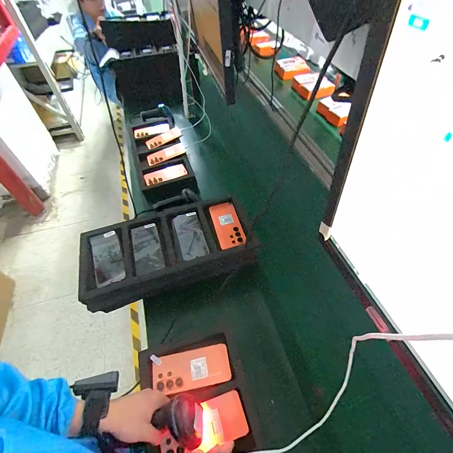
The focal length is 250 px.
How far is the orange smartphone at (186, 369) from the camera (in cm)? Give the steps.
Edge pixels: (152, 379), (229, 361)
Real size across the line of sight: about 17.7 cm
Size in pixels = sqrt((229 - 152)^2 + (379 - 361)^2) = 79 px
Depth = focal length * real size / size in pixels = 250 * 17.7 / 79 = 56.0 cm
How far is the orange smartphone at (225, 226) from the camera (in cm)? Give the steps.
Edge pixels: (220, 203), (234, 247)
Real size across the line of sight: about 14.1 cm
Size in pixels = sqrt((234 - 220)^2 + (247 - 203)^2) = 46 px
Depth = focal length * real size / size in pixels = 250 * 14.1 / 46 = 76.6 cm
